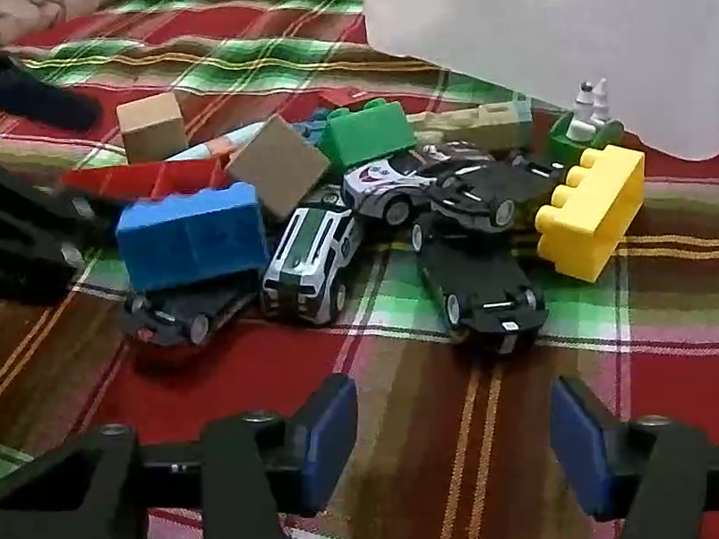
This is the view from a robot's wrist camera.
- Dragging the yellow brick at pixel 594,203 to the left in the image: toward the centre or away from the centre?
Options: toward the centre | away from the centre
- toward the centre
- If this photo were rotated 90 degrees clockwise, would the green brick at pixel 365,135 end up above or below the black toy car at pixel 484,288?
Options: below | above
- above
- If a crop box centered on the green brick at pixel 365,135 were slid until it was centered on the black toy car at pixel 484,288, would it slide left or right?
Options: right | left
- right
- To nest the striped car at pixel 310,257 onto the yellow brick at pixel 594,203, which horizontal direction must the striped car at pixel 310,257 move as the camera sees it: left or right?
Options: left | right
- right
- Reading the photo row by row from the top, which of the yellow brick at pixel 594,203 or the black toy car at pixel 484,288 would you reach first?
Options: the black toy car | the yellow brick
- the yellow brick
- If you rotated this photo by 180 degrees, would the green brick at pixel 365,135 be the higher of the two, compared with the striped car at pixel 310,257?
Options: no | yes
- no
